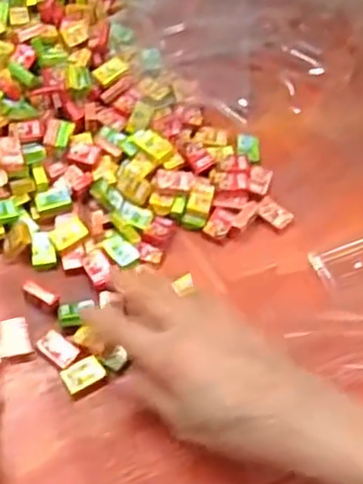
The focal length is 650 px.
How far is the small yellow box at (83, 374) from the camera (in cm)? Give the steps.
Edges: (64, 387), (102, 364)
Actual span ~ 2.8 cm
Span in pixels = sqrt((102 - 64)**2 + (387 - 364)**2) = 44 px
Depth = focal length * actual span / span in pixels = 650 * 2.8 / 44 = 41.4 cm
